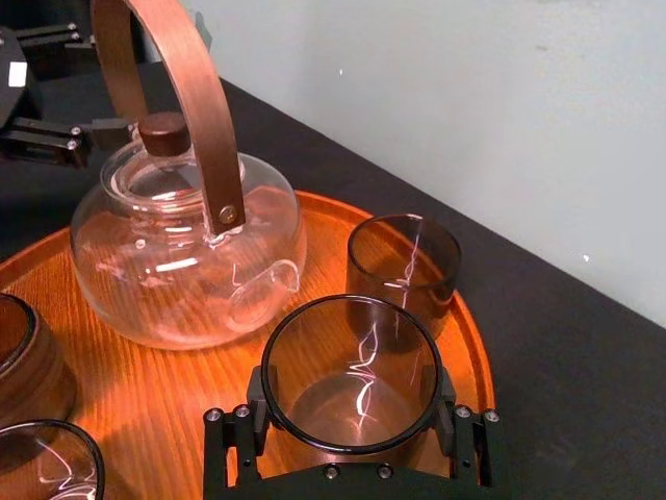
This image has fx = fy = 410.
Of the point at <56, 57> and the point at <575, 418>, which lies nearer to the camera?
point at <575, 418>
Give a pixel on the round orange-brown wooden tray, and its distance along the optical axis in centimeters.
<147, 386>, 23.6 cm
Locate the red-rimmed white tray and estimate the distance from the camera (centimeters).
can't see any red-rimmed white tray
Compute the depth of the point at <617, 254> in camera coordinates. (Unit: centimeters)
30.5
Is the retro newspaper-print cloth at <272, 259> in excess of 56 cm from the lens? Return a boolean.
not in this picture
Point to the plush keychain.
plush keychain not found
